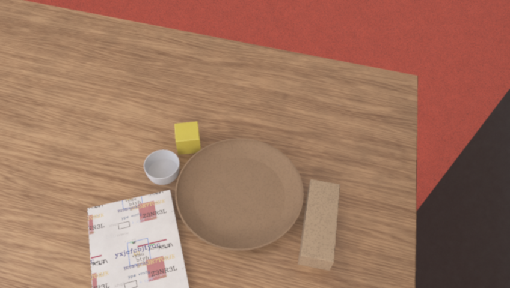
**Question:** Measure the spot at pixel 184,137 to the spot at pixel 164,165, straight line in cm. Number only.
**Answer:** 6.6

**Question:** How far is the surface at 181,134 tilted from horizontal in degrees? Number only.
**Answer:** 0

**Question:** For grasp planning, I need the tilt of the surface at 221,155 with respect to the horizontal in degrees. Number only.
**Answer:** 20

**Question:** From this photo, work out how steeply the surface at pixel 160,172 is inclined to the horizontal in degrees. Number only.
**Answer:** 0

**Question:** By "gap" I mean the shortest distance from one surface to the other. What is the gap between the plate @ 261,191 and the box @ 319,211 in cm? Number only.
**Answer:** 0.7

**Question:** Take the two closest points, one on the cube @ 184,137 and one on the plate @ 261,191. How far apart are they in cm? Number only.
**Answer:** 0.9

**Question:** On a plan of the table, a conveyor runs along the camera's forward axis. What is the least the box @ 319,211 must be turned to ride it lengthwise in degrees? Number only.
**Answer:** 8

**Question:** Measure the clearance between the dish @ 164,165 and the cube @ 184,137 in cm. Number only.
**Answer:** 1.3

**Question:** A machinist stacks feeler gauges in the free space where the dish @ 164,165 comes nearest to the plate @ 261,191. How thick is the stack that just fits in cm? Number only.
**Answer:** 0.7

